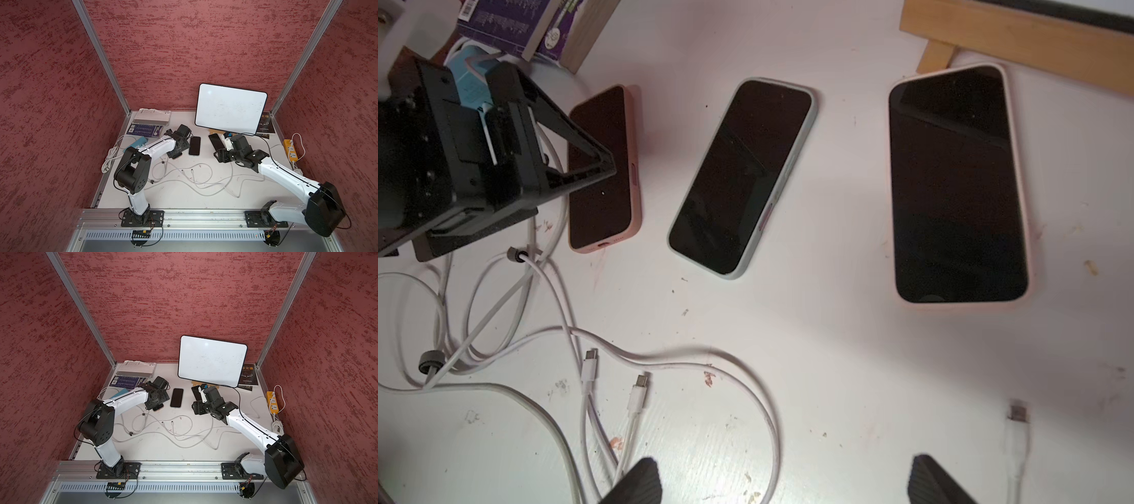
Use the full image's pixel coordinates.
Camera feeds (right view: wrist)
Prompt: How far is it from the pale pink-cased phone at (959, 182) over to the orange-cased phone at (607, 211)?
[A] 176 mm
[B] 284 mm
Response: B

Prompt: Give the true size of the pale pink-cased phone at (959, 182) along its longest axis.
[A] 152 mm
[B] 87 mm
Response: A

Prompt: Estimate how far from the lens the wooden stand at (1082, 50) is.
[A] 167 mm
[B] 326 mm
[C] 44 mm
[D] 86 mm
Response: A

